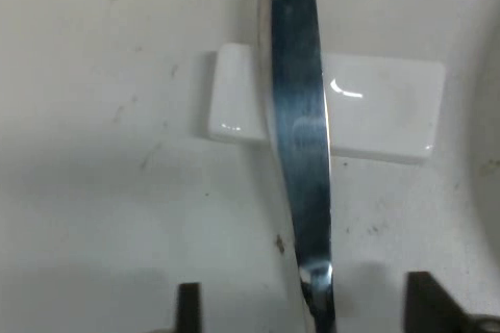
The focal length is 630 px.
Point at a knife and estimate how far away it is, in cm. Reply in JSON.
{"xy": [302, 139], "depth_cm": 20.6}
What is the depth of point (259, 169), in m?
0.23
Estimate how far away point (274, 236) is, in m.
0.23
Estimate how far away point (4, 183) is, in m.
0.24
